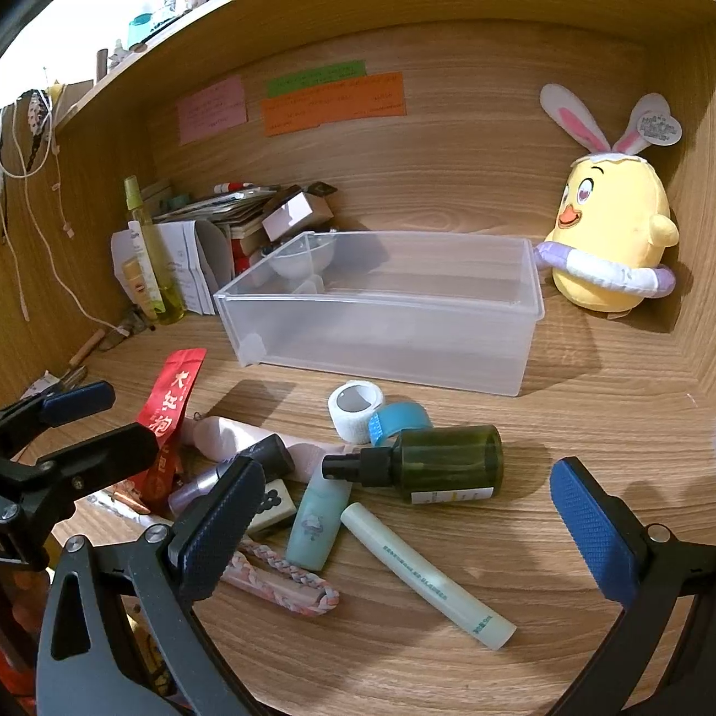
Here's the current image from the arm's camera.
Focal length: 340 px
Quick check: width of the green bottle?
It measures about 40 mm.
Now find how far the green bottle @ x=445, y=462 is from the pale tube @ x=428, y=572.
Just about 55 mm.
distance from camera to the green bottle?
Close to 161 mm.
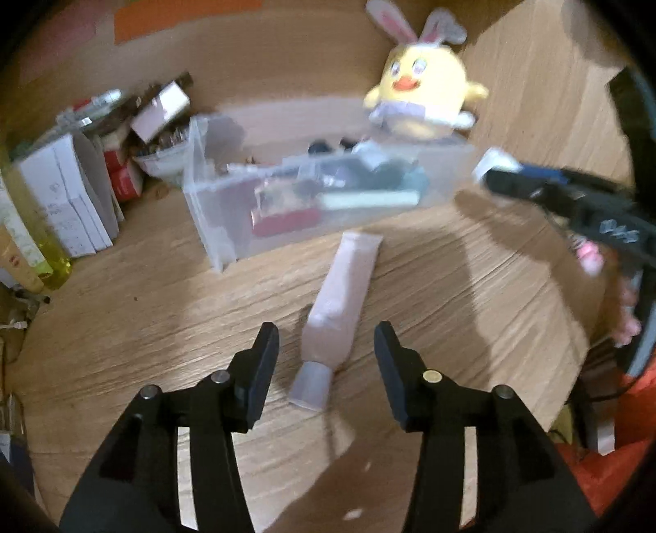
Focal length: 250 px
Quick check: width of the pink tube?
It measures about 32 mm.
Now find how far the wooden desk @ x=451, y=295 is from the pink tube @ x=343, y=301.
Just about 87 mm.
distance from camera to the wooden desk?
Close to 179 mm.
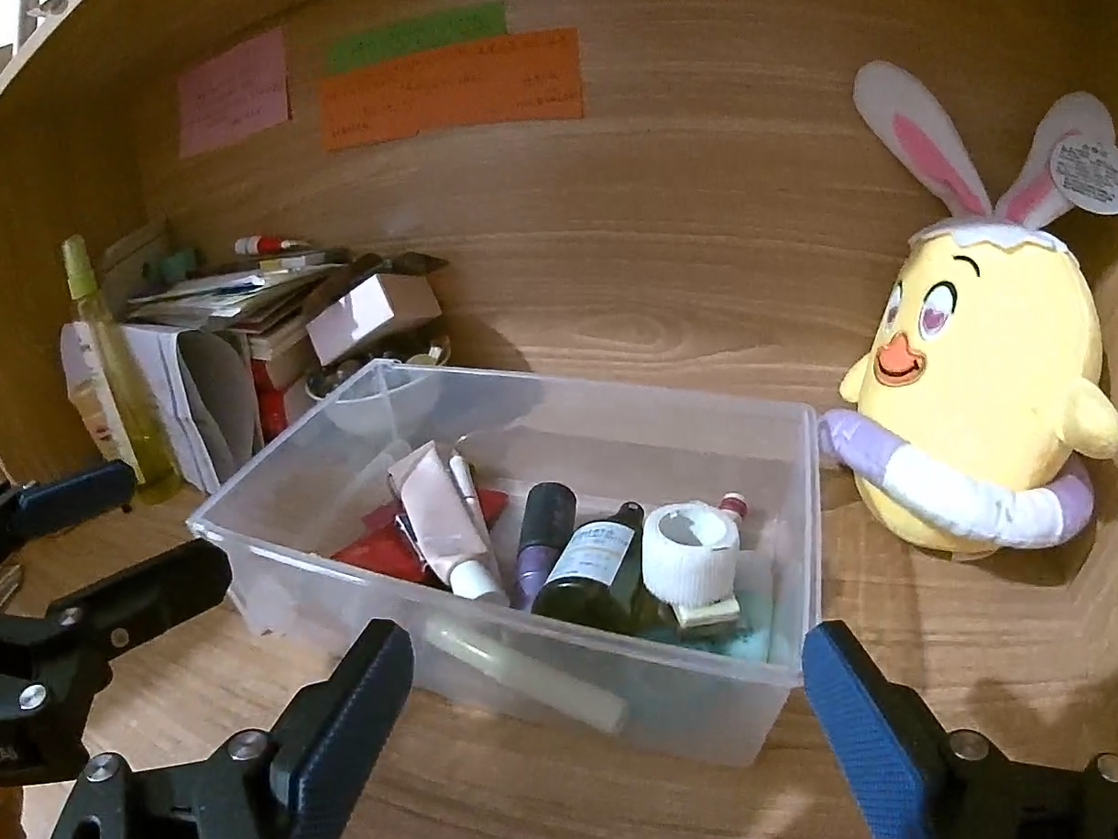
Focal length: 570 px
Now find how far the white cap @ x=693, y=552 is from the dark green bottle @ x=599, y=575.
Just about 38 mm.
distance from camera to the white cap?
Close to 209 mm.
